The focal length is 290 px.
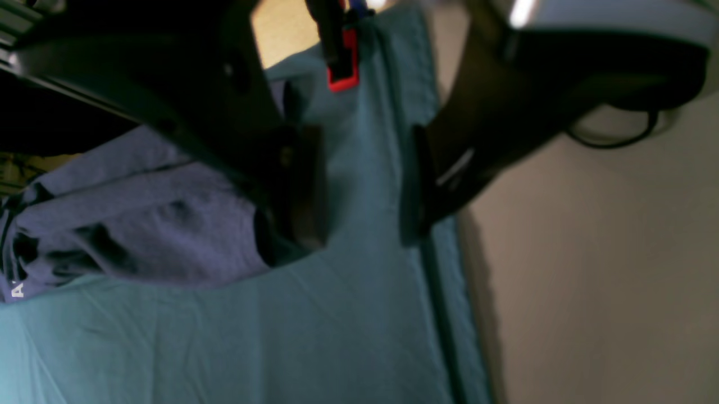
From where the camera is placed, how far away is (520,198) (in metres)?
0.194

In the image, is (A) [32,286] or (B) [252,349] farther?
(A) [32,286]

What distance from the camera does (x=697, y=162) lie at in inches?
6.36

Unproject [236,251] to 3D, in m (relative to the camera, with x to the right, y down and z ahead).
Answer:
(-0.111, 0.046, 0.266)

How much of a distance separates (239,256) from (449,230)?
18.3cm

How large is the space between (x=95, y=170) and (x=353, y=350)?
39.8 cm

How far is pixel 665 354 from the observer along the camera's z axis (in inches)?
5.99

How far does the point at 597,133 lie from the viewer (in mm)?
185

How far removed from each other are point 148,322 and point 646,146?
42.8 cm

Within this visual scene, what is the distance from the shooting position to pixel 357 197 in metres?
0.242

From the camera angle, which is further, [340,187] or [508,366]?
[340,187]

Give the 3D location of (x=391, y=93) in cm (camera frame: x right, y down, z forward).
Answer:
(2.8, -9.1, 24.6)

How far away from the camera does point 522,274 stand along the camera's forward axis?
0.186 meters

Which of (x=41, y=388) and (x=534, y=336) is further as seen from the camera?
(x=41, y=388)

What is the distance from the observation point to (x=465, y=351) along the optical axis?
0.622ft

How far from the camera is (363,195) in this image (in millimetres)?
240

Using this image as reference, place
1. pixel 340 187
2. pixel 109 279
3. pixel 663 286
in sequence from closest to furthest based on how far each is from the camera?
1. pixel 663 286
2. pixel 340 187
3. pixel 109 279

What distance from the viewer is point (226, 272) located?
0.909 feet

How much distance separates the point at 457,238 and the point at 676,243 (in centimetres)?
10.9

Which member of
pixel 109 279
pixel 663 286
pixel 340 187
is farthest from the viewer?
pixel 109 279

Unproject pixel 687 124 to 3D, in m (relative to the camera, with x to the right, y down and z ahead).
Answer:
(0.186, -0.043, 0.167)

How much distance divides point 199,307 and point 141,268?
0.079 m

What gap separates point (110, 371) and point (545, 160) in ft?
1.467
